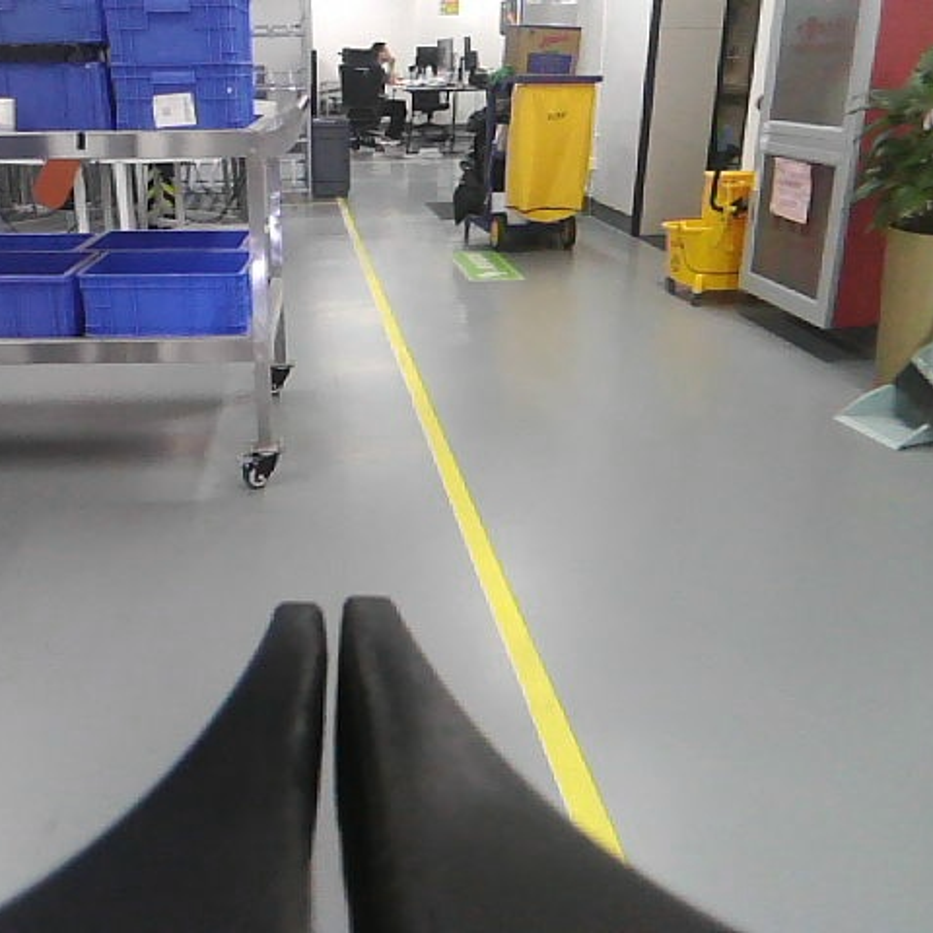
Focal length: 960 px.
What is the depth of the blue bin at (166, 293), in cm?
235.2
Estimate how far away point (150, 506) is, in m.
2.338
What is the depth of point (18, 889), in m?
1.271
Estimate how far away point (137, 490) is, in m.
2.424
